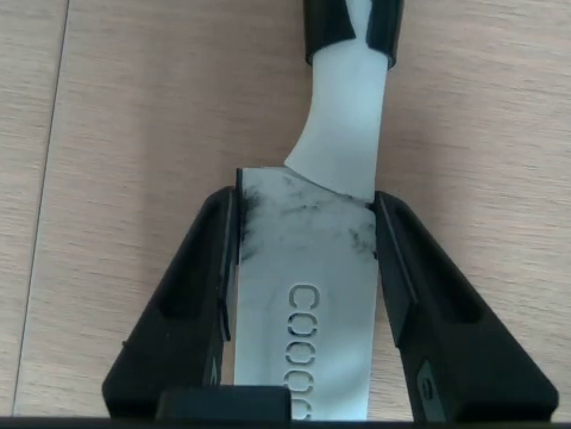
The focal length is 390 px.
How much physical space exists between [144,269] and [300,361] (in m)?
0.06

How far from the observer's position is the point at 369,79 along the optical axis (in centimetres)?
11.8

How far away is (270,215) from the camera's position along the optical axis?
116mm

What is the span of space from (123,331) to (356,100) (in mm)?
111

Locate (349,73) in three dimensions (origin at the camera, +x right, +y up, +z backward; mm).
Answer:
(19, 43, -117)

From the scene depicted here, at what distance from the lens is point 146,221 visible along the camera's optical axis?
135 mm

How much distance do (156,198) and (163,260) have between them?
2.2 centimetres

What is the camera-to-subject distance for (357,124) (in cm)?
11.7

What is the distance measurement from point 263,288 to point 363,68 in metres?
0.07

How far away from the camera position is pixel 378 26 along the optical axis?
0.382 ft

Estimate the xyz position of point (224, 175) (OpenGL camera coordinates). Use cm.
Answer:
(-2.1, 1.3, -13.5)

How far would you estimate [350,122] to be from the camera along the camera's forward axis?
11.7 centimetres

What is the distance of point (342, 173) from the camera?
0.12 metres

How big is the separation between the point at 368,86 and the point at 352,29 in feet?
0.06

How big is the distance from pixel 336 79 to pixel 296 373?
9.0cm

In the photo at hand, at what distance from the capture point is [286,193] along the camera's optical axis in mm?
116

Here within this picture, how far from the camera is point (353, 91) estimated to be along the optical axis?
0.12 meters

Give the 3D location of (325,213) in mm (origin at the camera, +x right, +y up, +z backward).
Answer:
(12, 0, -116)
